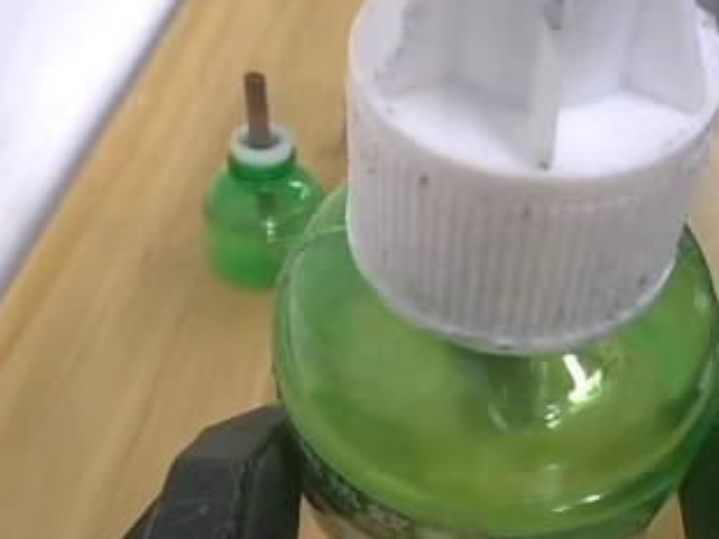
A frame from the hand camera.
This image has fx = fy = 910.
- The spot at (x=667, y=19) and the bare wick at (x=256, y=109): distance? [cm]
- About 23.4 cm, straight-line.
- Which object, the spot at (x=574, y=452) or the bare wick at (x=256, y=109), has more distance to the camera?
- It would be the bare wick at (x=256, y=109).
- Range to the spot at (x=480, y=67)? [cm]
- Depth: 6.2 cm.
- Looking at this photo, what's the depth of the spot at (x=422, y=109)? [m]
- That's 0.062 m.
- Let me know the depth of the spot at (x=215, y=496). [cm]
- About 7.3 cm from the camera.
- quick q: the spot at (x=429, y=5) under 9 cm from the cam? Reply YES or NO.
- YES.
